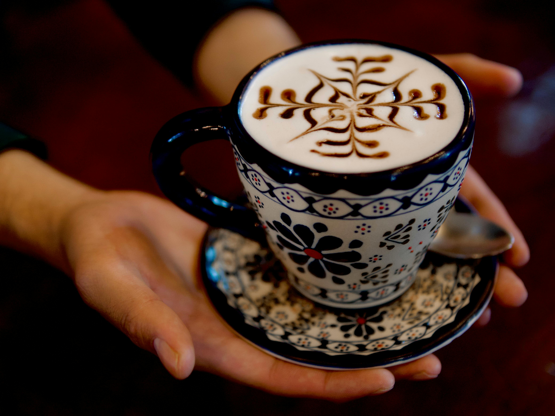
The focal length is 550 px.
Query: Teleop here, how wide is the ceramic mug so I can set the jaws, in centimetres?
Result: 9.9
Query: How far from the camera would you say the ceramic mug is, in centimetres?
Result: 19.5
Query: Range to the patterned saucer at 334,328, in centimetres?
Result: 24.4
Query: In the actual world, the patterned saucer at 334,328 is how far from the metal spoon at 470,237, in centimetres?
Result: 8.3
